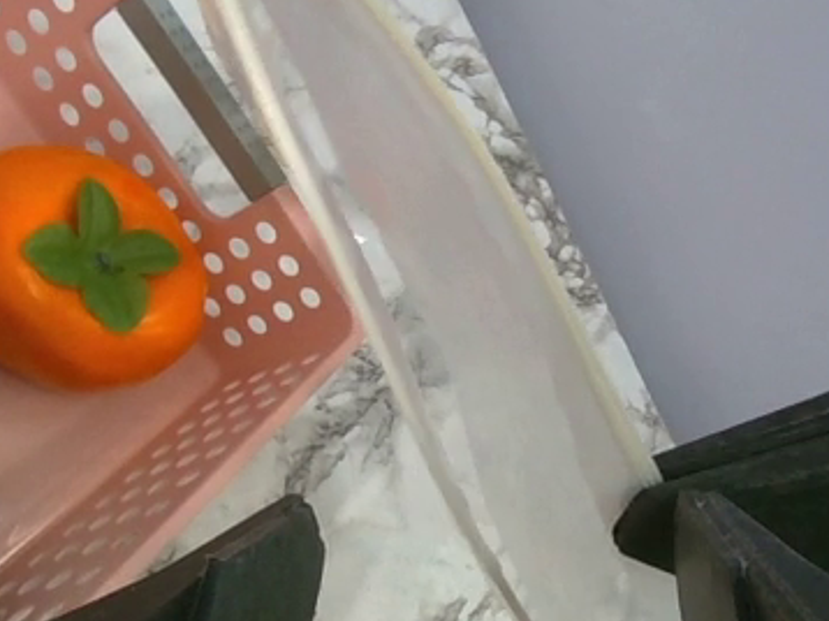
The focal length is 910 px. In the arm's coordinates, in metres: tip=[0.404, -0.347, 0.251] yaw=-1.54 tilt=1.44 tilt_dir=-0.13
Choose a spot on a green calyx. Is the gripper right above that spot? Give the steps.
Green calyx: at (68, 272)
Going straight down, the gripper lands at: (485, 514)
Offset right in the picture ≈ -0.012 m
Offset up in the picture ≈ 0.116 m
Picture right, in the arm's axes = (cos(yaw), sin(yaw)) = (cos(-1.54), sin(-1.54)) = (0.031, -1.000)
Picture up, in the arm's axes = (-sin(yaw), cos(yaw)) = (1.000, 0.031)
Move = offset right × picture right + offset up × picture up = -0.012 × (0.031, -1.000) + 0.116 × (1.000, 0.031) = (0.116, 0.016) m
New position = tip + move = (0.404, -0.347) + (0.116, 0.016) = (0.520, -0.331) m
Distance to move = √(0.116² + 0.016²) = 0.117 m
Lined up (within 0.02 m)? 0.117 ≥ 0.02, so no
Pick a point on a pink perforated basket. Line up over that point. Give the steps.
Pink perforated basket: at (253, 272)
Going straight down, the gripper lands at: (485, 514)
Offset right in the picture ≈ 0.057 m (as if seen from straight overhead; perspective puts the point's pixel left of the landing spot)
Offset up in the picture ≈ 0.159 m
Picture right, in the arm's axes = (cos(yaw), sin(yaw)) = (cos(-1.54), sin(-1.54)) = (0.031, -1.000)
Picture up, in the arm's axes = (-sin(yaw), cos(yaw)) = (1.000, 0.031)
Move = offset right × picture right + offset up × picture up = 0.057 × (0.031, -1.000) + 0.159 × (1.000, 0.031) = (0.161, -0.052) m
New position = tip + move = (0.404, -0.347) + (0.161, -0.052) = (0.565, -0.399) m
Distance to move = √(0.161² + (-0.052)²) = 0.169 m
Already lined up (within 0.02 m)? 0.169 ≥ 0.02, so no
